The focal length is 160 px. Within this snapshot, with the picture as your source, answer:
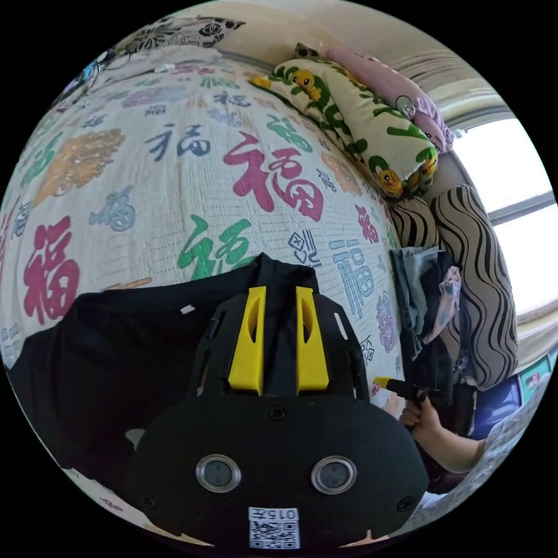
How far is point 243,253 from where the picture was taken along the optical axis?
0.178m

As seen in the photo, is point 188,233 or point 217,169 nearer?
point 188,233

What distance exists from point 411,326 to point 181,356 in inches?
21.11

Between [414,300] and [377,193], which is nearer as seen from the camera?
[414,300]

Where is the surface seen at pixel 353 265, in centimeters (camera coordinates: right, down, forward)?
(13.9, -3.5, 30.0)

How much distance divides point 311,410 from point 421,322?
554 millimetres

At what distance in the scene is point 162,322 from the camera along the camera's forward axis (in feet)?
0.388

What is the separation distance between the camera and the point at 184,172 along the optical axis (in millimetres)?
154

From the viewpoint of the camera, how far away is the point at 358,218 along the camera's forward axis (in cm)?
36.8

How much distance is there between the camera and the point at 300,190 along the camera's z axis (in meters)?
0.259

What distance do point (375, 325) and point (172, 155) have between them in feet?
1.527

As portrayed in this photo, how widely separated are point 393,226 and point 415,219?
0.111m

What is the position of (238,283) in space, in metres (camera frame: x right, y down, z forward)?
(-0.045, 0.000, 0.161)

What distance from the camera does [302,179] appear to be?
0.272 m

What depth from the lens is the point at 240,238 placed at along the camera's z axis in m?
0.180

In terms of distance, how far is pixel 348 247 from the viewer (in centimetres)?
30.3

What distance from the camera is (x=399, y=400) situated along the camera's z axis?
0.352 meters

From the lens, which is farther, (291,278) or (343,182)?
(343,182)

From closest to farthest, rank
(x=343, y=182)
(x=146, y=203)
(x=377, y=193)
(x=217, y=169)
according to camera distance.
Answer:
(x=146, y=203) → (x=217, y=169) → (x=343, y=182) → (x=377, y=193)

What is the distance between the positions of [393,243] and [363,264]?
32.3 cm

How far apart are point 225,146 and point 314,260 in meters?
0.234

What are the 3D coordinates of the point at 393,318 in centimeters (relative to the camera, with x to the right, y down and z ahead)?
(29.8, 9.3, 37.4)

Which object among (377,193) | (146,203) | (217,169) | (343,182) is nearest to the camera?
(146,203)
